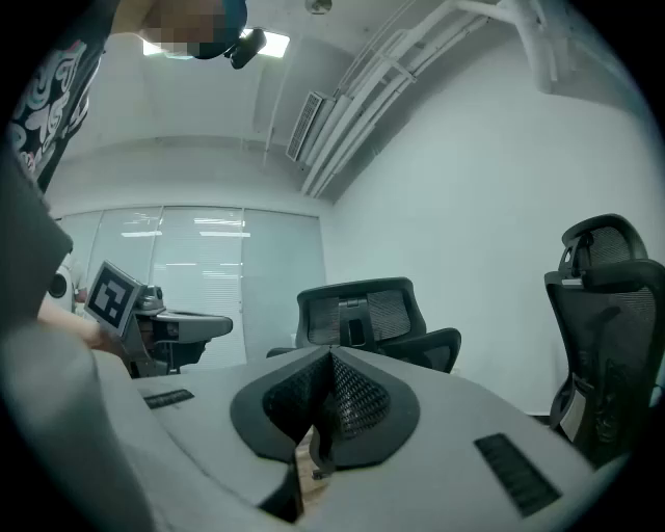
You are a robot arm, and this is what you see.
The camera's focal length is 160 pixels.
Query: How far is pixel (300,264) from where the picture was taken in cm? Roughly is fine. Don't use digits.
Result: Two hundred centimetres
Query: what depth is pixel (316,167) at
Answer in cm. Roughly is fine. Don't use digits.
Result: One hundred eighty-three centimetres
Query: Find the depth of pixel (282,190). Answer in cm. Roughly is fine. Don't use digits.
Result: Two hundred eleven centimetres
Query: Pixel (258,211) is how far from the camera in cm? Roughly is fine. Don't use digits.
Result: One hundred eighty-nine centimetres
